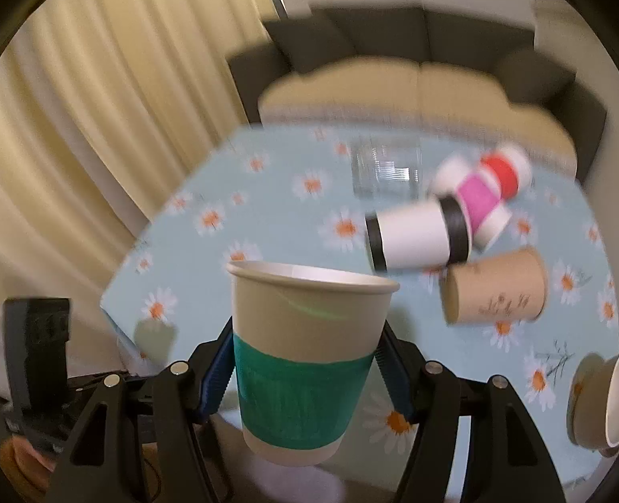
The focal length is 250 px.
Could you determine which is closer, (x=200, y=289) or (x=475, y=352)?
(x=475, y=352)

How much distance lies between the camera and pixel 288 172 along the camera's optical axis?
37.8cm

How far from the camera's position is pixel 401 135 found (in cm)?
39.0

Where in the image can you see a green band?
[299, 400]

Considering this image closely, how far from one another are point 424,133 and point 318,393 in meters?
0.464

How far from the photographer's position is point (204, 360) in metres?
0.080

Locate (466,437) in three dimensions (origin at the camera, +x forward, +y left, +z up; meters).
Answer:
(0.130, -0.136, -0.157)

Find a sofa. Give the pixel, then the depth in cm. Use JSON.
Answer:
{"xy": [419, 86], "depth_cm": 61.7}

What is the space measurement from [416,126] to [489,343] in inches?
25.89

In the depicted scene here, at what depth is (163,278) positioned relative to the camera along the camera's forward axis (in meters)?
0.302

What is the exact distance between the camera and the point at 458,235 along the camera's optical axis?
182 mm

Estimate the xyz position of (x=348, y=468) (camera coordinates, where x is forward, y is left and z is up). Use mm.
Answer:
(142, -33, -179)

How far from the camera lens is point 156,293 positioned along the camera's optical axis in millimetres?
290

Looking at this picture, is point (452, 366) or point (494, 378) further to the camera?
point (452, 366)

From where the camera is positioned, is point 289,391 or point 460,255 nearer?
point 289,391

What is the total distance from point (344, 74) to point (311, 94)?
183mm

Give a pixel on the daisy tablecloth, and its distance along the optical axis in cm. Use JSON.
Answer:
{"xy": [268, 218], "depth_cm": 32.4}

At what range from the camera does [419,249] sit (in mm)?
199

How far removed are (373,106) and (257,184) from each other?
50.5cm

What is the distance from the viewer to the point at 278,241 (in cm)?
29.7
